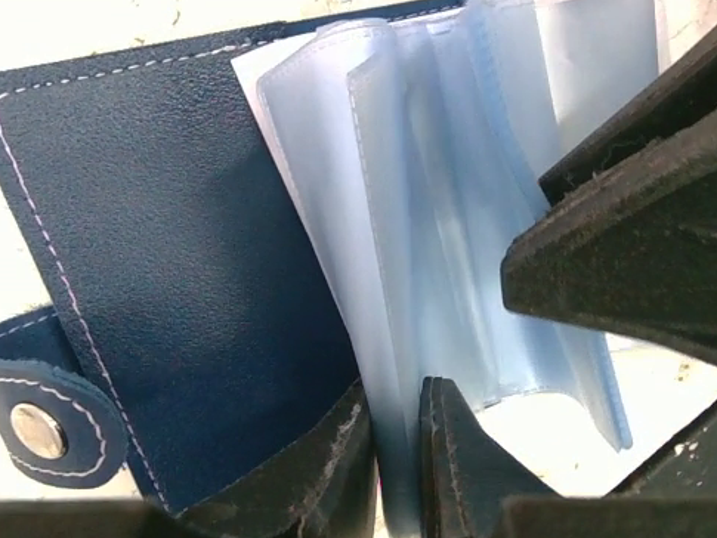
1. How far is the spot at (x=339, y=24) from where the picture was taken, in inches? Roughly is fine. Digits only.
5
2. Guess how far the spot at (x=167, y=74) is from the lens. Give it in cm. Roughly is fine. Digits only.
13
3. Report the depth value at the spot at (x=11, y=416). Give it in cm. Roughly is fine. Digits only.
12
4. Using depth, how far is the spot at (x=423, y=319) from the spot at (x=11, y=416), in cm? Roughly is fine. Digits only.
8
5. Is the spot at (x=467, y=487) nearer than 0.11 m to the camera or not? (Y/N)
Y
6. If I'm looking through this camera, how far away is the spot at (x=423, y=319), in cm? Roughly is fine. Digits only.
15
